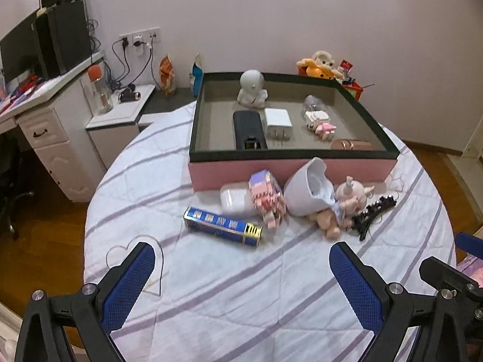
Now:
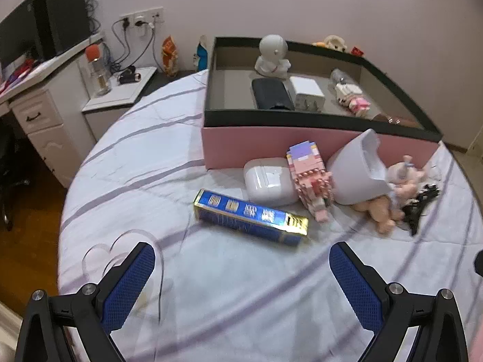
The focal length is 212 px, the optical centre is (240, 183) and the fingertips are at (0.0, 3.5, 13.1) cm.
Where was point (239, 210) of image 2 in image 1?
[213, 221]
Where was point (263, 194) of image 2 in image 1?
[232, 209]
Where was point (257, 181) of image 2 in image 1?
[229, 200]
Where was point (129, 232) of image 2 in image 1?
[139, 236]
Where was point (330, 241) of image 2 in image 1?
[283, 243]
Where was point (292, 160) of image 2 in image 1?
[251, 185]
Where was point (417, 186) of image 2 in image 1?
[363, 200]
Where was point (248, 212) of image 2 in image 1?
[219, 222]
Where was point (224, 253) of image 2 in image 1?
[204, 250]
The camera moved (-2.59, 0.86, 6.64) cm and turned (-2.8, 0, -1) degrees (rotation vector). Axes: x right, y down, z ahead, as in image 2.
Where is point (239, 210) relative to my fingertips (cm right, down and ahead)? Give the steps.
Same point in image 1: (213, 221)
Lens distortion: small
With the camera's turn undone = (213, 221) rotated by (2.8, 0, 1) degrees = (213, 210)
Shift in x = 213 - 239 = -26 px
Pixels from centre = 213 - 240 = -27 px
Depth = (focal length · move right - pixels from centre · move ahead) / shift = (212 · (-2.59) - (-27) · 6.64) / (-26) = (-549.08 - (-179.28)) / (-26) = -369.8 / (-26) = 14.2 cm
Right of the camera = (x - centre x) · depth / focal length = (239 - 240) · 14.2 / 212 = -0.1 cm
Down from the camera = (y - centre y) · depth / focal length = (210 - 183) · 14.2 / 212 = 1.8 cm
Offset = (right, down, depth) - fingertips = (-0.1, 1.8, 14.2) - (0.0, 3.5, 13.1) = (-0.1, -1.7, 1.1) cm
Between the fingers? no
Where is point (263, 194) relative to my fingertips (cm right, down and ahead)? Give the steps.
Same point in image 1: (232, 209)
Lens distortion: small
With the camera's turn undone = (232, 209) rotated by (2.8, 0, 1) degrees = (232, 198)
Shift in x = 232 - 263 = -31 px
Pixels from centre = 232 - 240 = -8 px
Depth = (focal length · move right - pixels from centre · move ahead) / shift = (212 · (-2.59) - (-8) · 6.64) / (-31) = (-549.08 - (-53.12)) / (-31) = -495.96 / (-31) = 16.0 cm
Right of the camera = (x - centre x) · depth / focal length = (263 - 240) · 16.0 / 212 = 1.7 cm
Down from the camera = (y - centre y) · depth / focal length = (194 - 183) · 16.0 / 212 = 0.8 cm
Offset = (right, down, depth) - fingertips = (1.7, 0.8, 16.0) - (0.0, 3.5, 13.1) = (1.7, -2.7, 2.9) cm
Between the fingers? no
